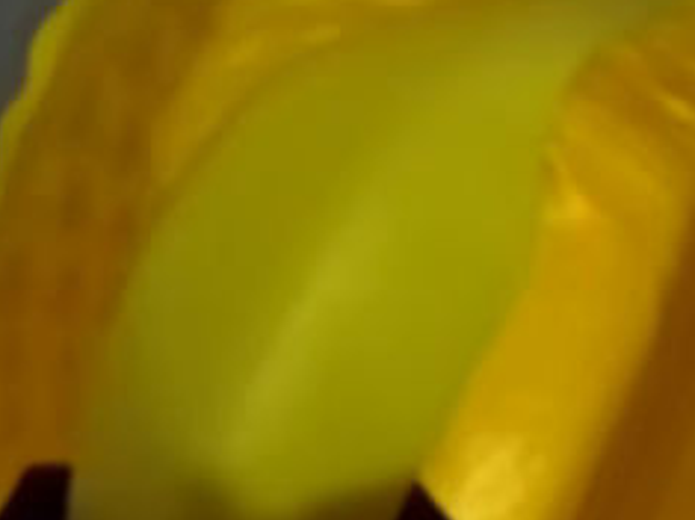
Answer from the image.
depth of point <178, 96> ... 201 mm
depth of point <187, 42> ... 194 mm
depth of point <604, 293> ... 274 mm
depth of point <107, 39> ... 167 mm
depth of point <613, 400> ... 274 mm
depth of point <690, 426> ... 267 mm
